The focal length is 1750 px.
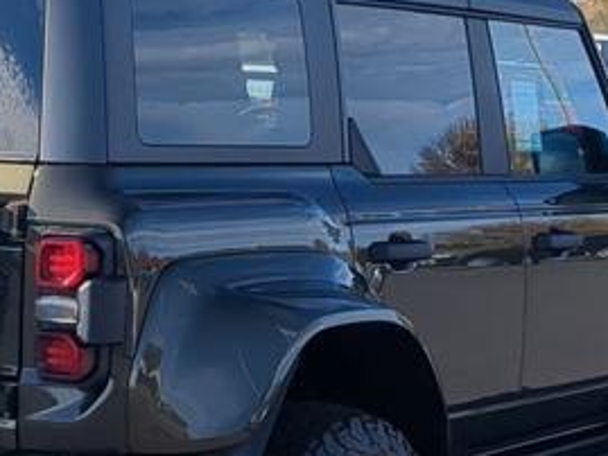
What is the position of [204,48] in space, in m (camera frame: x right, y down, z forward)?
(-0.24, -0.43, 4.20)

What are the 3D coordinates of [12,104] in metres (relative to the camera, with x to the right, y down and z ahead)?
(-0.65, -0.27, 3.86)

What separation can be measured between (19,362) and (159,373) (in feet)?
1.00

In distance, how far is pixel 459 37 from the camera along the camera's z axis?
5225 millimetres

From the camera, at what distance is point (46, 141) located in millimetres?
3768

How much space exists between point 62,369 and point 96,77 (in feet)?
2.14

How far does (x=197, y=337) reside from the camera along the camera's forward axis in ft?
12.4

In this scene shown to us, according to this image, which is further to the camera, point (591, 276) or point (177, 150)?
point (591, 276)

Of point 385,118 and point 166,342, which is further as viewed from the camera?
point 385,118

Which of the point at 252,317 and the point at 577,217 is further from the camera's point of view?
the point at 577,217

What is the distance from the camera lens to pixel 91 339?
11.9 ft

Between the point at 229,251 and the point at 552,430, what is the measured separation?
6.27 feet

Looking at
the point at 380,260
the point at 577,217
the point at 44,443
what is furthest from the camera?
the point at 577,217

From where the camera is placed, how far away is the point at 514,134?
17.6ft

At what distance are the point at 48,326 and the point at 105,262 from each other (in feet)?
0.61

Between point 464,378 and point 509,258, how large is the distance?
401 millimetres

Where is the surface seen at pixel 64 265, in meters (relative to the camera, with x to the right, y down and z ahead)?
(-0.50, 0.08, 3.65)

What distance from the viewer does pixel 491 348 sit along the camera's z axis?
5.00 meters

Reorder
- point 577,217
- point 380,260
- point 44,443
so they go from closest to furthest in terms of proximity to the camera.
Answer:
point 44,443
point 380,260
point 577,217

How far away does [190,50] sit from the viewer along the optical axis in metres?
4.15

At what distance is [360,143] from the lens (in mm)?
4664

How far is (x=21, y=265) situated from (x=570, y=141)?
2460 mm

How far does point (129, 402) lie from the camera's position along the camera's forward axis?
367 centimetres
